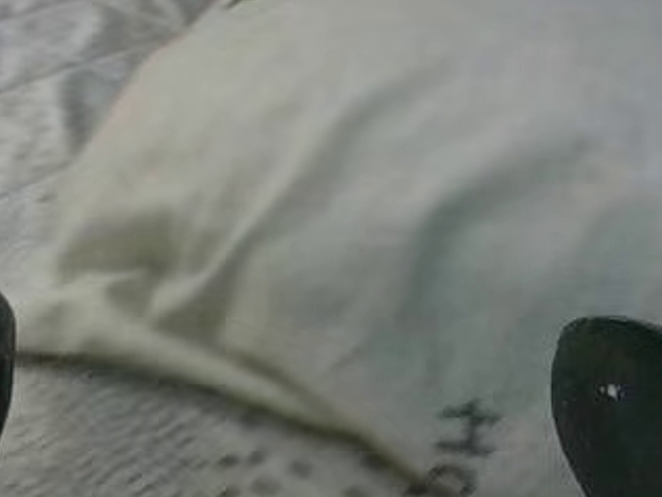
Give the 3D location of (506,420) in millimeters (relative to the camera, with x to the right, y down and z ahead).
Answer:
(53, 53, 266)

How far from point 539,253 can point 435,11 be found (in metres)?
0.094

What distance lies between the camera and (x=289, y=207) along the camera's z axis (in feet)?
0.901

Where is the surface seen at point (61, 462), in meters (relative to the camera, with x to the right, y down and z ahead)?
(-0.092, 0.073, 0.280)

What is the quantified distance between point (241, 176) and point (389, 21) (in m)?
0.072

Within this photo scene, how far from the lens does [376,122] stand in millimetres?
272

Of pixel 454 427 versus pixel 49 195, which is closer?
pixel 454 427

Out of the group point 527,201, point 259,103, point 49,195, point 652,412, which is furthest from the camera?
point 49,195

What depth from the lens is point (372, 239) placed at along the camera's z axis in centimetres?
26.5

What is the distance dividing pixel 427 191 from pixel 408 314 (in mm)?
38

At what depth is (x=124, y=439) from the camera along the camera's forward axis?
0.293 m

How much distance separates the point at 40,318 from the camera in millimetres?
312

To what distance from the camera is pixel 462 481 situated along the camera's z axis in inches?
10.94

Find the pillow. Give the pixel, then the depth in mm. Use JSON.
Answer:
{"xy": [560, 159], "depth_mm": 252}

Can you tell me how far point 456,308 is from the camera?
0.858ft

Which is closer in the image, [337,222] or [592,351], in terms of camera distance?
[592,351]

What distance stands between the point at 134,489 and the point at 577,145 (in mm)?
175

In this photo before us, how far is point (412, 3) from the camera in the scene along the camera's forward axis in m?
0.298
